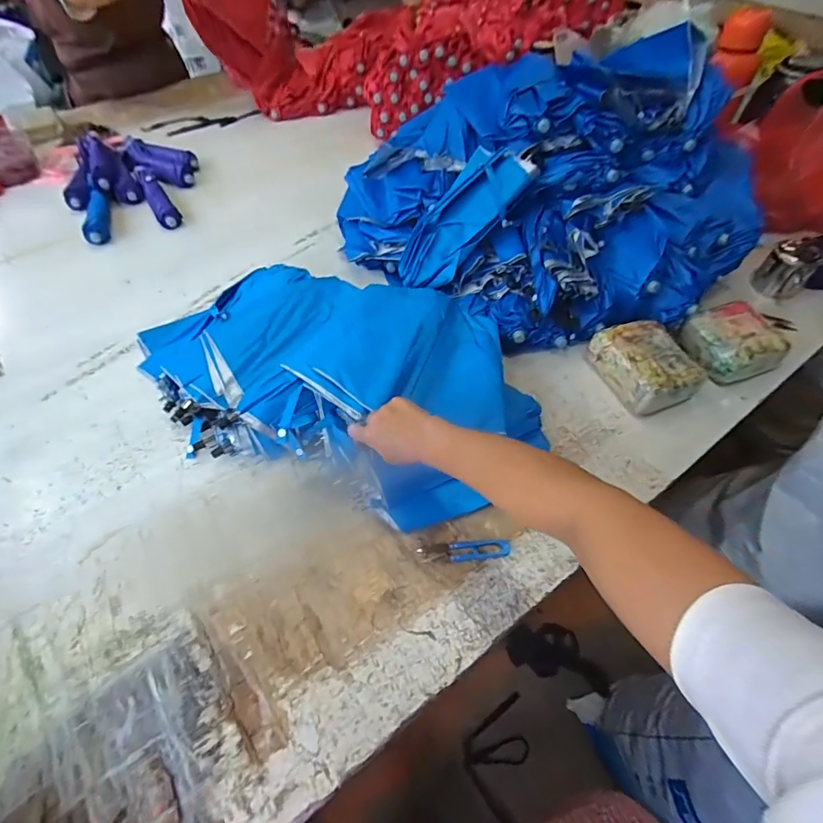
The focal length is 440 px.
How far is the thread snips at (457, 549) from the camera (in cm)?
58.8
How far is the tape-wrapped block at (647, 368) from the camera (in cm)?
73.0
